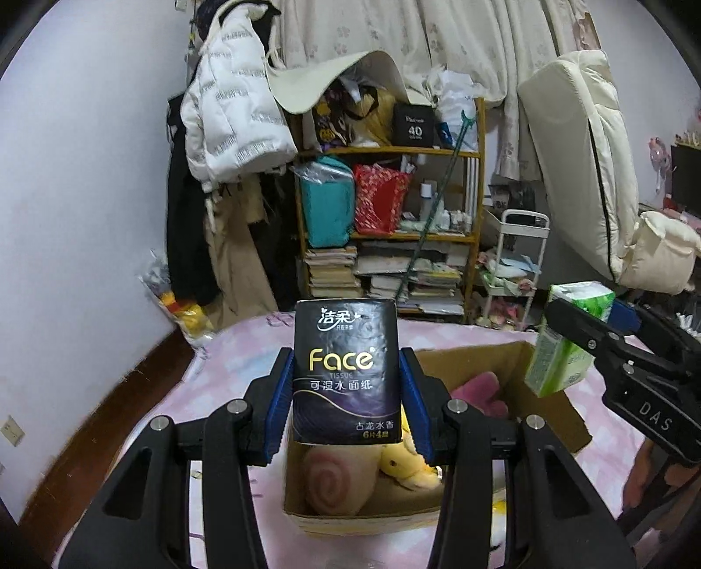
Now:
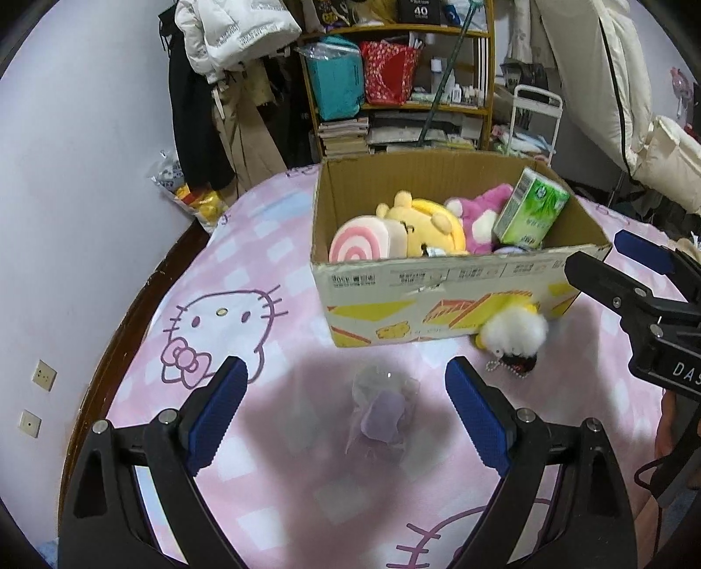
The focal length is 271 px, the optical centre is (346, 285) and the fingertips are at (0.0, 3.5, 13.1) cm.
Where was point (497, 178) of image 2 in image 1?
[482, 368]
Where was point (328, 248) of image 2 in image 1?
[301, 463]
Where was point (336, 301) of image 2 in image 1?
[307, 526]
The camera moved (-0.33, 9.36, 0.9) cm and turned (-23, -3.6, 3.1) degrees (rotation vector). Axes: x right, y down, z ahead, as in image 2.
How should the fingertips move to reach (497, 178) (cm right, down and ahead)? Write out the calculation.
Match in image 1: (482, 368)
Lens distortion: too large to triangulate
Depth ≈ 24.7 cm
Right of the camera ≈ 16.6 cm
Down from the camera ≈ -11.7 cm
From the fingertips = (right, down, depth) − fingertips = (16.6, -11.7, 24.7) − (0.0, 3.5, 13.1) = (16.6, -15.2, 11.6) cm
Between the fingers? no
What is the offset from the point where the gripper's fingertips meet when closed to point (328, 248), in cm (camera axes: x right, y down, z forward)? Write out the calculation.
Match in image 1: (301, 463)
Lens distortion: too large to triangulate
Depth ≈ 22.2 cm
Right of the camera = (x − centre x) × depth ÷ focal length = (328 − 346) × 22.2 ÷ 271 = -1.5 cm
Down from the camera = (y − centre y) × depth ÷ focal length = (248 − 285) × 22.2 ÷ 271 = -3.0 cm
From the fingertips = (right, down, depth) − fingertips = (-1.5, -3.0, 22.2) − (0.0, 3.5, 13.1) = (-1.5, -6.5, 9.1) cm
Between the fingers? no
